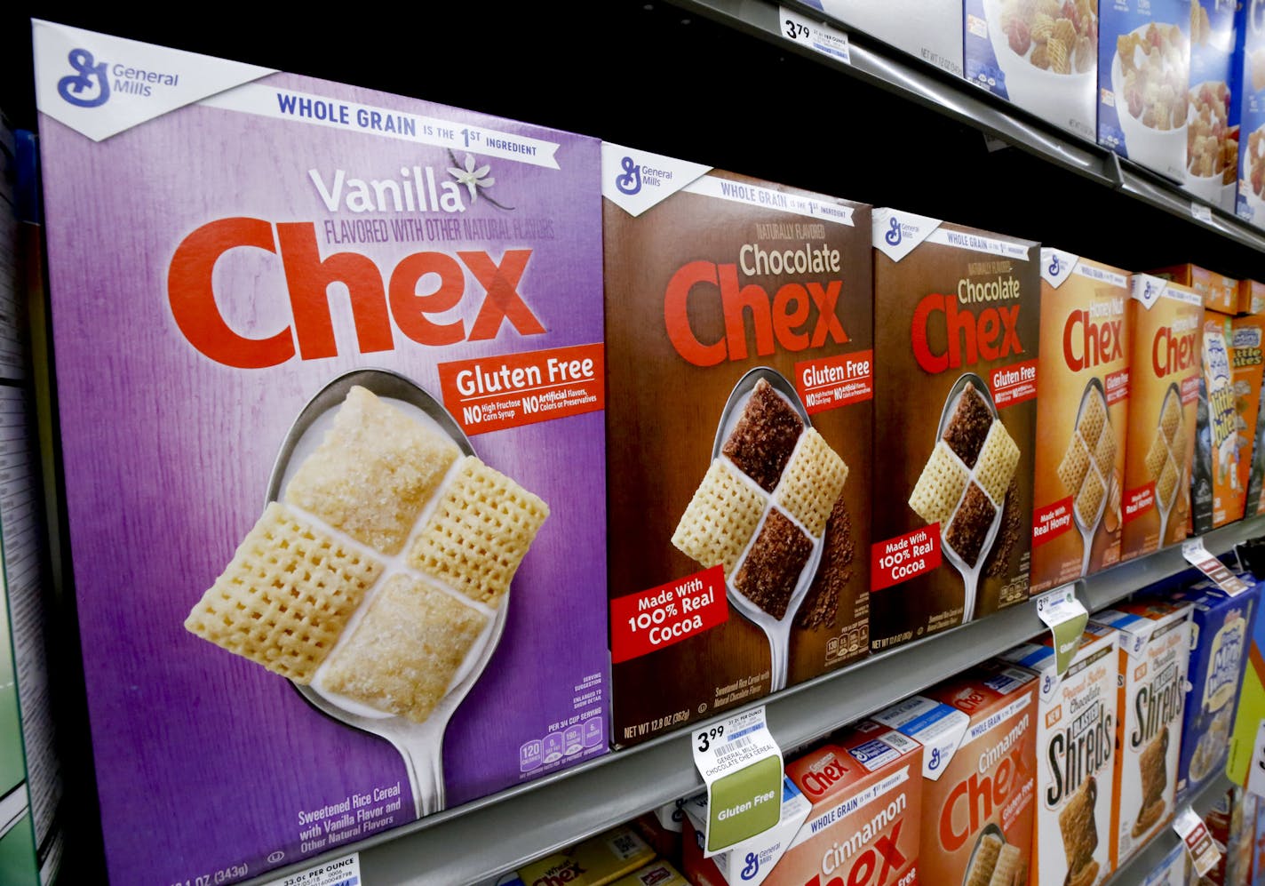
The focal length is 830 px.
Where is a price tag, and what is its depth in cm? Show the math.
Pixel: (739, 778)
Opposite edges: (736, 842), (743, 712)
Apparent size = √((743 - 736)² + (842 - 712)²) = 130 px
Actual size ≈ 7.5 cm
Distance = focal length · actual size / apparent size = 830 · 7.5 / 130 = 47.9 cm
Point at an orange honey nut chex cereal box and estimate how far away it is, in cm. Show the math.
Pixel: (1080, 419)
Opposite edges: (1073, 578), (1085, 259)
Apparent size = √((1085 - 1073)² + (578 - 259)²) = 319 px
Actual size ≈ 27.9 cm
Distance = focal length · actual size / apparent size = 830 · 27.9 / 319 = 72.6 cm
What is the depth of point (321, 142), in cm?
34.4
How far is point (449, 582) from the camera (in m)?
0.386
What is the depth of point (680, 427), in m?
0.450
